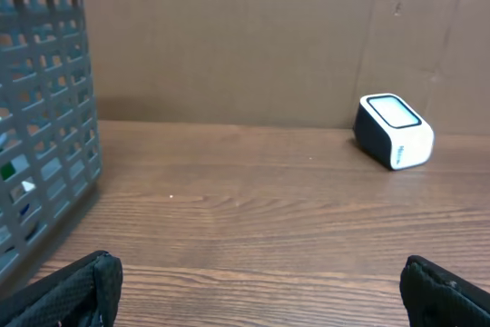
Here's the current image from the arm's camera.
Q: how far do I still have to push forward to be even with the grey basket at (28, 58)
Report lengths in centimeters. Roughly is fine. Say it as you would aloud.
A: eighteen centimetres
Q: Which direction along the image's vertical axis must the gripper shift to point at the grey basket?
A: up
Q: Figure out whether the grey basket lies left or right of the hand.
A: left
